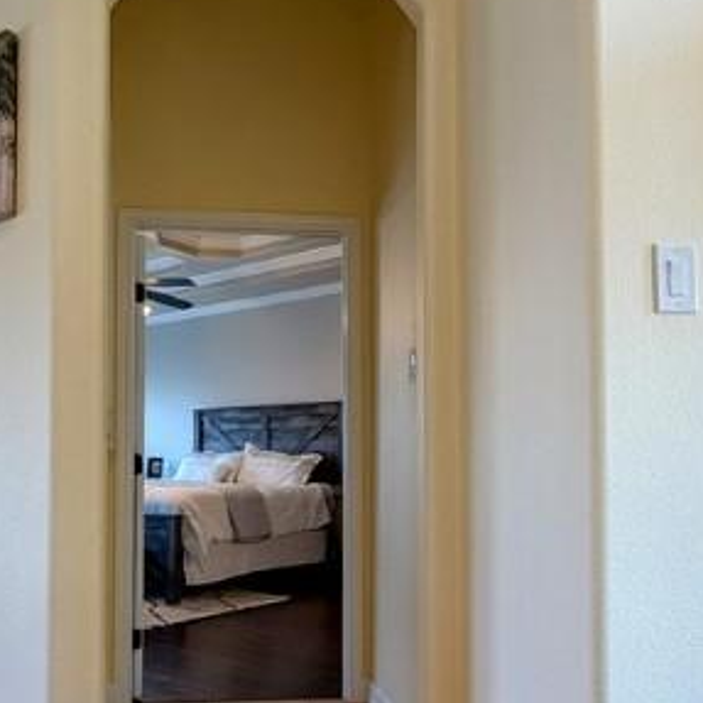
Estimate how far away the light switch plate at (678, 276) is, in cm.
147.2
